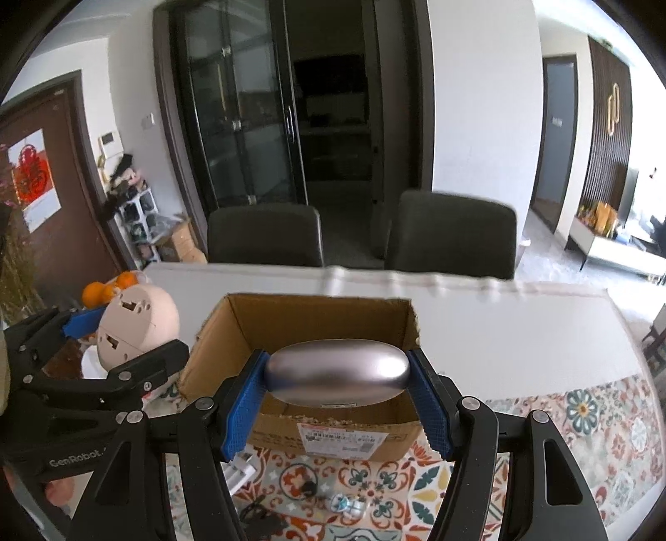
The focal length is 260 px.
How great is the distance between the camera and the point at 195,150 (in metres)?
1.336

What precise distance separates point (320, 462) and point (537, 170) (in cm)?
378.1

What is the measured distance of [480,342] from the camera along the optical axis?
0.396 m

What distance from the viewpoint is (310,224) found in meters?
0.606

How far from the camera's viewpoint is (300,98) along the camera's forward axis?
258.4 centimetres

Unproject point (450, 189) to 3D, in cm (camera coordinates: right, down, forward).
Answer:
(59.1, -50.4, 117.3)

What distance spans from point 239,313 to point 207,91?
1.560 m

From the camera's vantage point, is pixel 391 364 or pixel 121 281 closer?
pixel 391 364

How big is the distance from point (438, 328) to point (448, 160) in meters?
1.018

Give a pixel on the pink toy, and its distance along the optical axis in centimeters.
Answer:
[133,325], 11.6 centimeters

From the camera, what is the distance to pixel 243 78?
1017 millimetres

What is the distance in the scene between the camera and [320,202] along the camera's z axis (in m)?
2.732

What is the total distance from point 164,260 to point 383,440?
2020 millimetres

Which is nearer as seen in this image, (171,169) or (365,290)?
(365,290)

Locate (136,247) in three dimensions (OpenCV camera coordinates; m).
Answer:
(-1.560, -0.306, 1.540)

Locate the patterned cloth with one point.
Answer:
(583,420)

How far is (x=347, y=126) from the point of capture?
107.90 inches

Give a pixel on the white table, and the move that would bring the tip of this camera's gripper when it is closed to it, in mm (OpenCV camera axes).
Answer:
(500,325), offset (313, 38, 289)

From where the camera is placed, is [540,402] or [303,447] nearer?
[303,447]

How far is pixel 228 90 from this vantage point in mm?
1065

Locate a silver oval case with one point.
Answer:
[337, 377]
